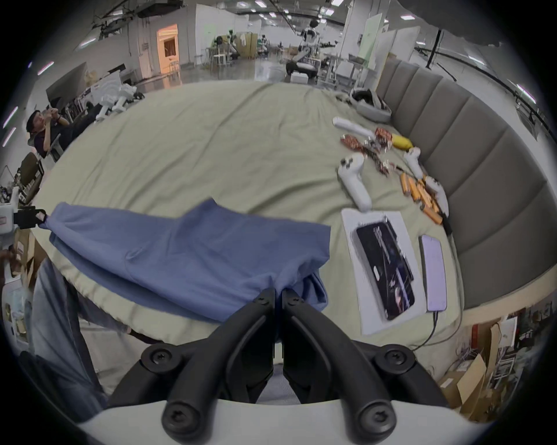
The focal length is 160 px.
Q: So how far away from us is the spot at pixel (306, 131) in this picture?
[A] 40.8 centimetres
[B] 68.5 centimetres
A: A
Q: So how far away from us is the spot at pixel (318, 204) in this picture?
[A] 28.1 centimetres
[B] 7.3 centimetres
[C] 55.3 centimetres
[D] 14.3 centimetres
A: A
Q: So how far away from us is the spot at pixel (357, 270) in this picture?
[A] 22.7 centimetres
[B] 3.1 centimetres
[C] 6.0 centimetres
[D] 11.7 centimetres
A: A
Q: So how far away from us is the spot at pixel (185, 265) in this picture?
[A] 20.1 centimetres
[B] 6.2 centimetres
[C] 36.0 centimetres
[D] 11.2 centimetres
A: A
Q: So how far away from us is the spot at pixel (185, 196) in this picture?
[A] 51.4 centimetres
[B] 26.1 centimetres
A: B
